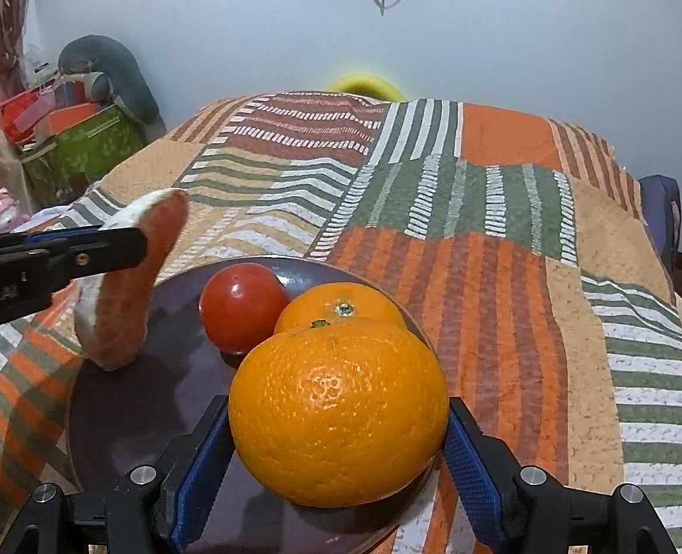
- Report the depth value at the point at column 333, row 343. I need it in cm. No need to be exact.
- 9 cm
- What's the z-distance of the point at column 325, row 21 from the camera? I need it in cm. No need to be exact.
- 99 cm
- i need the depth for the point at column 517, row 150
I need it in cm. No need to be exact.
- 34 cm
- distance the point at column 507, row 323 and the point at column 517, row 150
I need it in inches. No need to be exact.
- 9 in
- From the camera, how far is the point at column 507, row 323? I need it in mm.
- 203 mm
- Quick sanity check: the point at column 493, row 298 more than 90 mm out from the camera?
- yep
